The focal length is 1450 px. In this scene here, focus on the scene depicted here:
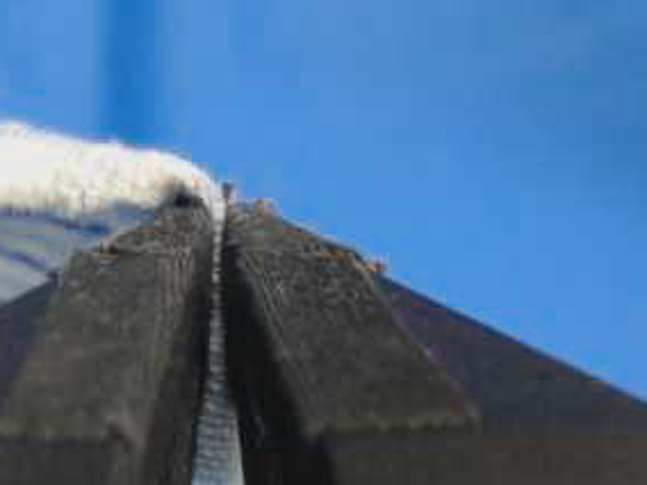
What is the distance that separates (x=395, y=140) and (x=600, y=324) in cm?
6.7

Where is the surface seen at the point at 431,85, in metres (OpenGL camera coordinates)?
(0.027, 0.040, -0.369)

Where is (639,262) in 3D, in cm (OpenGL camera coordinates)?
(7.8, -0.5, -37.3)

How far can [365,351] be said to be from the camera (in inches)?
3.83

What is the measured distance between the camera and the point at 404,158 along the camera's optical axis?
36.1 cm

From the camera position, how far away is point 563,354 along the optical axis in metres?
0.36

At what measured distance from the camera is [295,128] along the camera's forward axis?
354mm

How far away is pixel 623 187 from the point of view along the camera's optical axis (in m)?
0.38

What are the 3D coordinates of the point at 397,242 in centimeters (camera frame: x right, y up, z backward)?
(1.8, 0.0, -35.4)

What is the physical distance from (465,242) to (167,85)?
3.24 inches

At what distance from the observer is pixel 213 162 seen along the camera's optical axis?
1.127 feet

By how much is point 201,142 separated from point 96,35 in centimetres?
3.6

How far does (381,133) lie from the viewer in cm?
36.1

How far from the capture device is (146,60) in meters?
0.34

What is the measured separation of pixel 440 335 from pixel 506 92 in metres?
0.28

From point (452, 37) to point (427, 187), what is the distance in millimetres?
43

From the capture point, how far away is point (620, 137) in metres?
0.38
